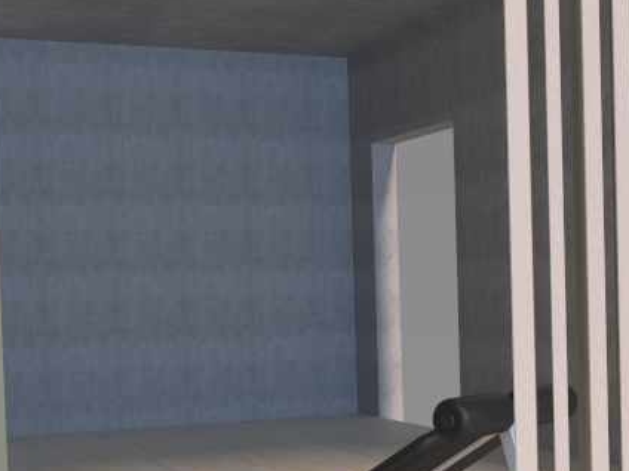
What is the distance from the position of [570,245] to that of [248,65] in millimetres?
3759

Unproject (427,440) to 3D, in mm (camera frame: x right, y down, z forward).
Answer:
(218, 396, 2519)

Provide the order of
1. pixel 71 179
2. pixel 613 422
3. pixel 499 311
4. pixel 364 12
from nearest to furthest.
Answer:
pixel 613 422
pixel 499 311
pixel 364 12
pixel 71 179

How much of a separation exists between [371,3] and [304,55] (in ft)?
6.13

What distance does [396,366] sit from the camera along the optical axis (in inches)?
391

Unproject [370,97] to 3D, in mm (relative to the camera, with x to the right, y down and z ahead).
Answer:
(422, -1030, 9961)

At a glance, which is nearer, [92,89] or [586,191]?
[586,191]

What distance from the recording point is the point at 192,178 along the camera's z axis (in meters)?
9.96

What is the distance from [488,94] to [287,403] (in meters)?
3.21

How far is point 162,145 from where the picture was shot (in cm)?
990

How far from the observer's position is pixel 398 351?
993 centimetres

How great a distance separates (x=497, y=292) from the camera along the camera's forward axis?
8.00 metres

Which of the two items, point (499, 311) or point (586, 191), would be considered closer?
point (586, 191)

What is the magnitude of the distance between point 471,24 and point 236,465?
3126mm

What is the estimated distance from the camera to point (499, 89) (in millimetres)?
7976

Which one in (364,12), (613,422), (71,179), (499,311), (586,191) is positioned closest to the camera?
(586,191)

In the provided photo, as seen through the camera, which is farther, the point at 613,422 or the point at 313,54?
the point at 313,54

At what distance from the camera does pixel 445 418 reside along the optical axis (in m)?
2.43

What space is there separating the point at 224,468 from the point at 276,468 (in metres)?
0.30

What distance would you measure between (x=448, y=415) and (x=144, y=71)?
305 inches

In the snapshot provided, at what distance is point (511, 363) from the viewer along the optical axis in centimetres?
784

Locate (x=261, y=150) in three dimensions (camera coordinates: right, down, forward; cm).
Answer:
(-39, -64, 1014)

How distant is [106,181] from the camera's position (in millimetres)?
9749
